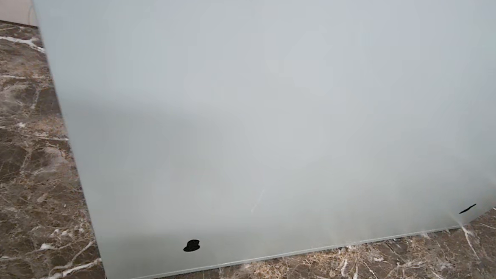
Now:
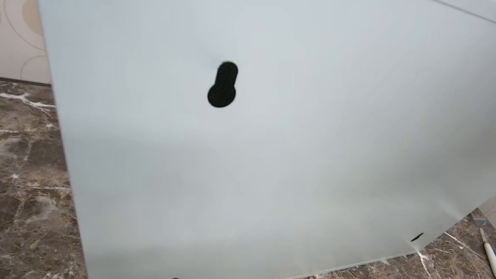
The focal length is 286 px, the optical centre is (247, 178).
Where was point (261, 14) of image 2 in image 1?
out of view
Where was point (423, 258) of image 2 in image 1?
[468, 233]
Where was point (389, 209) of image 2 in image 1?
[450, 170]
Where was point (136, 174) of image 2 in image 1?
[147, 90]
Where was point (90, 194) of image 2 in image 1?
[86, 116]
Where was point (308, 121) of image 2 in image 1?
[388, 21]
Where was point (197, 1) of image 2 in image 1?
out of view
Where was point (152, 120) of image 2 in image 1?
out of view
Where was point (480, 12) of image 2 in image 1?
out of view
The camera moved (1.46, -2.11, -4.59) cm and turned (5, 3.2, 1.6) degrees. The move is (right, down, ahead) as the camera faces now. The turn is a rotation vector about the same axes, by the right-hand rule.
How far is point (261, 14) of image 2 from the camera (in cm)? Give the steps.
In image 1: out of view, so can't triangulate
Estimated depth ~ 12.2 cm
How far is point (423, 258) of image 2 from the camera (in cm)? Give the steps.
In image 1: (468, 233)
Lens distortion: small, but non-square pixels can throw off triangulation
Estimated depth ~ 52.5 cm
